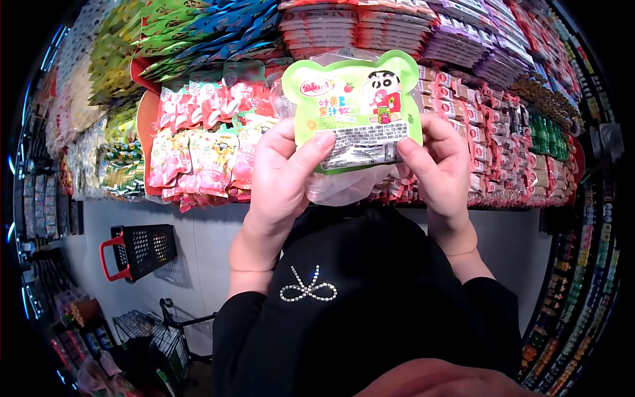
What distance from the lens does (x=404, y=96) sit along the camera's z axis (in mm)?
122

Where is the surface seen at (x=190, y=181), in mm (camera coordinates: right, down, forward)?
(-245, -42, 331)

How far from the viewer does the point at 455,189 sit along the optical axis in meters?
0.138

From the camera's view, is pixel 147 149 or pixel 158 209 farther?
pixel 158 209

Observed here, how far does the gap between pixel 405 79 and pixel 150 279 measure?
103.98 inches

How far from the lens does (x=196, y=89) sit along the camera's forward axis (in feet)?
0.949

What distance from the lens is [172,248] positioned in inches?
55.90

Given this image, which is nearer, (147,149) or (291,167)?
(291,167)

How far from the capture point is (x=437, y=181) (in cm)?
13.3

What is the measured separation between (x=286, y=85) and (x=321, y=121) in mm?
38

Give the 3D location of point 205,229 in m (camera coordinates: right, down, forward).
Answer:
(-0.925, 0.209, 1.467)

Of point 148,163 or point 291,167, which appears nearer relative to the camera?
point 291,167

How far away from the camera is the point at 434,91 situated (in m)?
0.289

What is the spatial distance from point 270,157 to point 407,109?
0.360 ft

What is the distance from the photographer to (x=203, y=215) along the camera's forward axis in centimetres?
148.0

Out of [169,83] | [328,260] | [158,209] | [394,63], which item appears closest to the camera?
[394,63]

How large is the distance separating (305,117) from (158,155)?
0.378 m

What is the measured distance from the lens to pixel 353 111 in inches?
5.01

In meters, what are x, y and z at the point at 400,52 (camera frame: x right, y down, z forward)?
(0.057, -0.106, 0.105)

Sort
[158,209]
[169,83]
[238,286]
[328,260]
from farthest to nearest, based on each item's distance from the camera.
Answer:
[158,209], [169,83], [238,286], [328,260]

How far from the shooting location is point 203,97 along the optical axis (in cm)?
29.4

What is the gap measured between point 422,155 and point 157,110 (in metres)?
0.480

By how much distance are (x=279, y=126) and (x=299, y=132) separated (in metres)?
0.017
